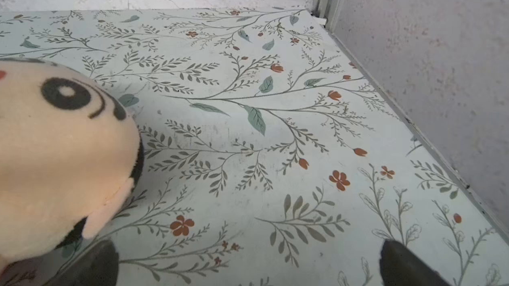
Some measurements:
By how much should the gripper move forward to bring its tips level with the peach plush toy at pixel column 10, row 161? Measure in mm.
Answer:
32 millimeters
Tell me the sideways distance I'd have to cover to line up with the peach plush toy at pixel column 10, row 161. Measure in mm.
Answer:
left 107 millimeters
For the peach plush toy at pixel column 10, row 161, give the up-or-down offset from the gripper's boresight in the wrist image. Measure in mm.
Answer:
up 14 millimeters
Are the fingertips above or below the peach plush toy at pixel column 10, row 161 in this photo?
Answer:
below
